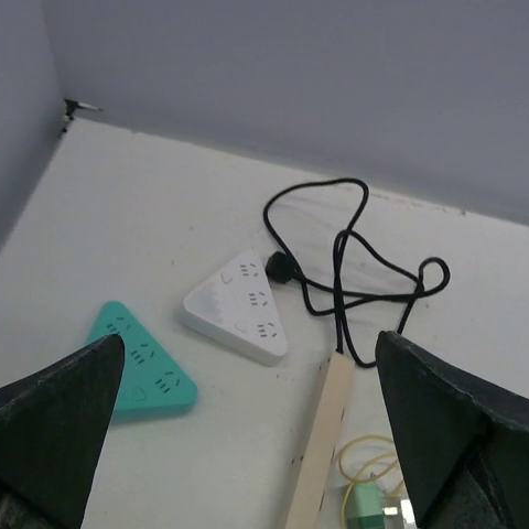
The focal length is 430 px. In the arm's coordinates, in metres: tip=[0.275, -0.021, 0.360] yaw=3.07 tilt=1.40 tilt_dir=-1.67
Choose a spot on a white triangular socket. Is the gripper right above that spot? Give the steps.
White triangular socket: at (240, 306)
Going straight down, the gripper lands at: (194, 469)
Error right in the image ≈ 0.036 m
Error up in the image ≈ 0.172 m
Image right, in the arm's axes = (cos(yaw), sin(yaw)) = (cos(3.07), sin(3.07)) = (-0.997, 0.072)
Image up, in the arm's axes = (-sin(yaw), cos(yaw)) = (-0.072, -0.997)
Move = error right * image right + error up * image up = 0.036 * (-0.997, 0.072) + 0.172 * (-0.072, -0.997) = (-0.048, -0.169) m
Target = tip + move = (0.275, -0.021) + (-0.048, -0.169) = (0.227, -0.190) m
Distance to move = sqrt((-0.048)^2 + (-0.169)^2) = 0.176 m
Lined up (within 0.02 m)? 0.176 >= 0.02, so no
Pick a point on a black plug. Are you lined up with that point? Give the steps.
Black plug: at (279, 266)
Going straight down, the gripper lands at: (194, 469)
Error right in the image ≈ 0.085 m
Error up in the image ≈ 0.240 m
Image right, in the arm's axes = (cos(yaw), sin(yaw)) = (cos(3.07), sin(3.07)) = (-0.997, 0.072)
Image up, in the arm's axes = (-sin(yaw), cos(yaw)) = (-0.072, -0.997)
Move = error right * image right + error up * image up = 0.085 * (-0.997, 0.072) + 0.240 * (-0.072, -0.997) = (-0.102, -0.233) m
Target = tip + move = (0.275, -0.021) + (-0.102, -0.233) = (0.173, -0.254) m
Distance to move = sqrt((-0.102)^2 + (-0.233)^2) = 0.254 m
Lined up (within 0.02 m)? 0.254 >= 0.02, so no
